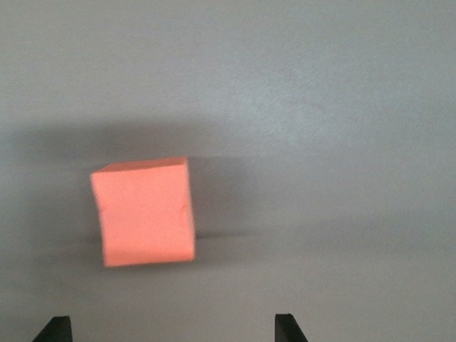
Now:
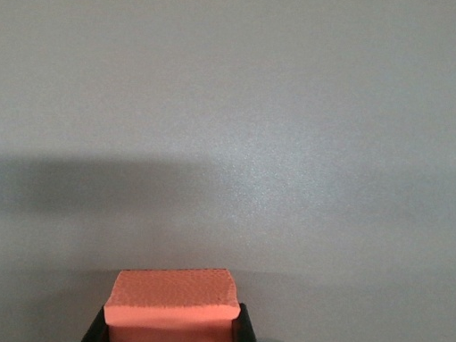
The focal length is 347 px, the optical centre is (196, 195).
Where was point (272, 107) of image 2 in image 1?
[209, 30]
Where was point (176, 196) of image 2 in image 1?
[145, 105]
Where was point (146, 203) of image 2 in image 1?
[124, 112]
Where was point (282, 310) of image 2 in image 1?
[230, 182]
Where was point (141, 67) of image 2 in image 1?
[108, 9]
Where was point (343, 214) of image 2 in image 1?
[269, 108]
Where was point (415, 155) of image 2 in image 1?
[323, 57]
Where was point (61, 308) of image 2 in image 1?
[75, 191]
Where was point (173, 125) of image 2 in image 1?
[137, 52]
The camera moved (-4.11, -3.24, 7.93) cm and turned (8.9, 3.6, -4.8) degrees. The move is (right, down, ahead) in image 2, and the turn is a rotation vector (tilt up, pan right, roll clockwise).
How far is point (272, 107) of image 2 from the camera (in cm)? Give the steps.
Same point in image 1: (209, 30)
Lens distortion: small
Without the rotation = (209, 30) rotated by (-8.9, -3.6, 4.8) degrees = (198, 93)
Shift in x = 198 - 272 = -74 px
Pixels from centre = 198 - 196 = 2 px
Depth = (focal length * move right - pixels from centre * move ahead) / shift = (347 * (-4.11) - 2 * 7.93) / (-74) = (-1426.17 - 15.86) / (-74) = -1442.03 / (-74) = 19.5 cm
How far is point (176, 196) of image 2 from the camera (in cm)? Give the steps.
Same point in image 1: (145, 105)
Lens distortion: small
Without the rotation = (145, 105) rotated by (-8.9, -3.6, 4.8) degrees = (130, 155)
Shift in x = 130 - 176 = -46 px
Pixels from centre = 130 - 196 = -66 px
Depth = (focal length * move right - pixels from centre * move ahead) / shift = (347 * (-4.11) - (-66) * 7.93) / (-46) = (-1426.17 - (-523.38)) / (-46) = -902.79 / (-46) = 19.6 cm
